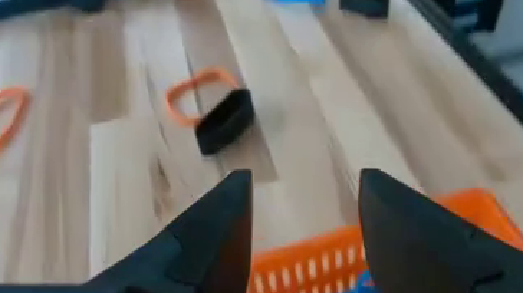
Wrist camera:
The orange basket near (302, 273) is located 139 mm from the end effector's fingertips.
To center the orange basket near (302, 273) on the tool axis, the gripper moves 6 mm to the right and 101 mm down.
